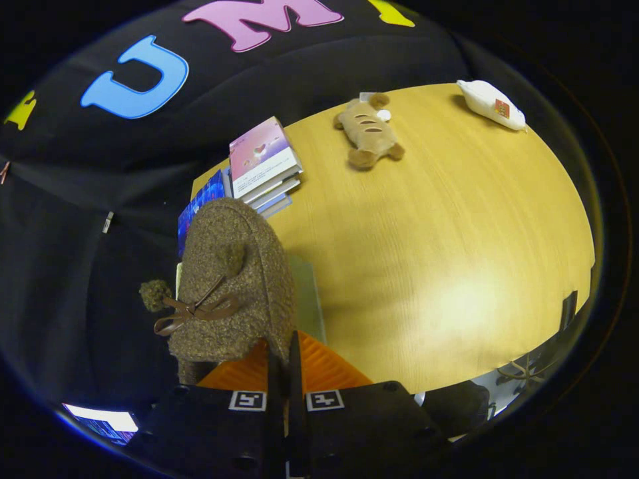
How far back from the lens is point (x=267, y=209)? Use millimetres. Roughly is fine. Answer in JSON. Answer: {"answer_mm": 492}
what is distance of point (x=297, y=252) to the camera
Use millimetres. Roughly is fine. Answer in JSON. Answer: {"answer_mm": 452}
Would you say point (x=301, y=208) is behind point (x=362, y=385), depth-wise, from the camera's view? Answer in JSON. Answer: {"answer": true}
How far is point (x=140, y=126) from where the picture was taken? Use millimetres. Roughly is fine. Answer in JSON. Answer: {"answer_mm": 447}
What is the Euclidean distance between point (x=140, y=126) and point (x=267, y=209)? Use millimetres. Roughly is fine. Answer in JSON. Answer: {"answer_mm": 595}
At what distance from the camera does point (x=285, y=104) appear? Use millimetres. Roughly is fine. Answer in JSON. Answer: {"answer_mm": 570}
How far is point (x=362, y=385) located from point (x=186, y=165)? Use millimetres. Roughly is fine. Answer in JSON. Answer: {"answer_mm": 968}
